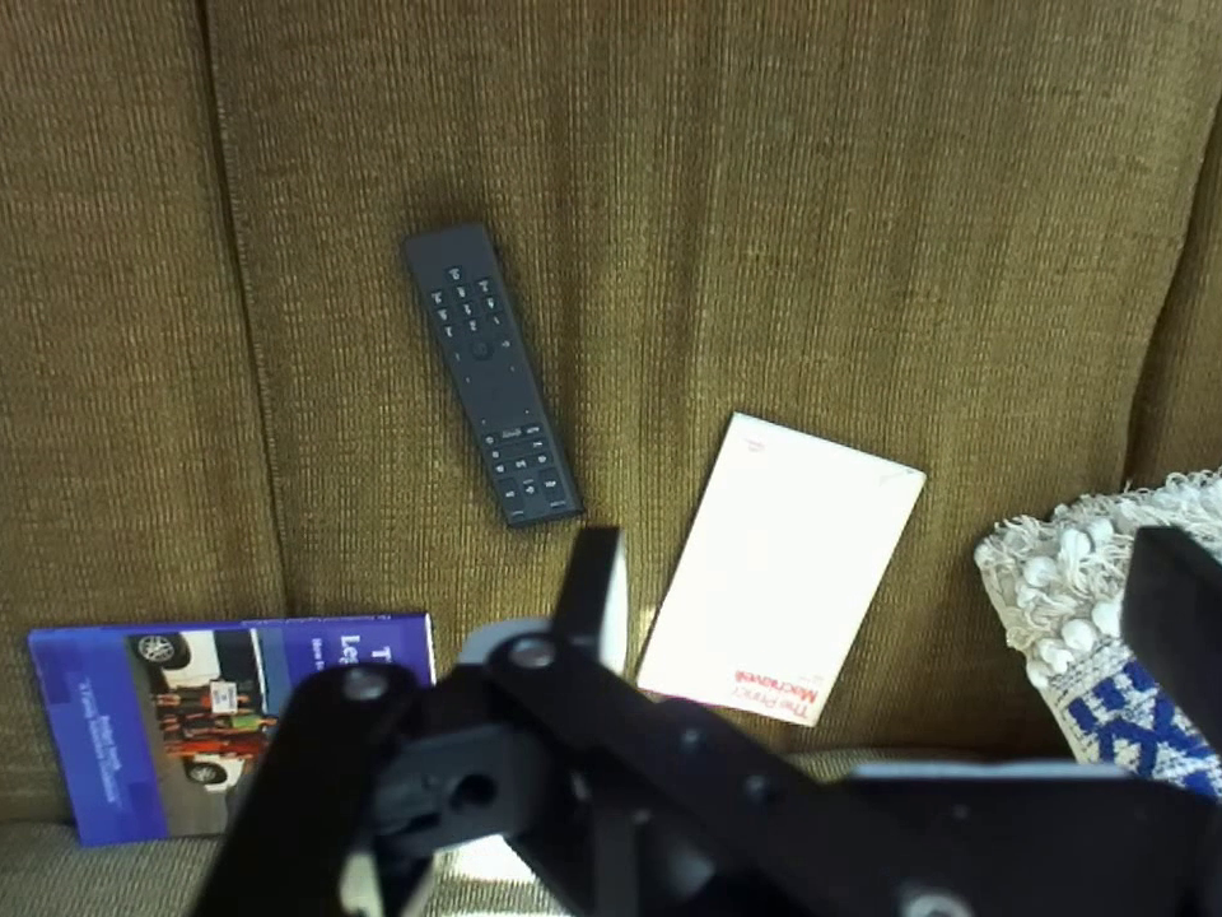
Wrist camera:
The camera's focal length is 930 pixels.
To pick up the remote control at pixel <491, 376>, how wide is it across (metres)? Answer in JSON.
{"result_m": 0.044}
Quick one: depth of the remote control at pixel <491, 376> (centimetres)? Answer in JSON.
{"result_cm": 51.3}
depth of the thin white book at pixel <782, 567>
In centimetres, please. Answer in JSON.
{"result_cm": 58.1}
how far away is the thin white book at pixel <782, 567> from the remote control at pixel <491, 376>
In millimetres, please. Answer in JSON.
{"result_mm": 212}
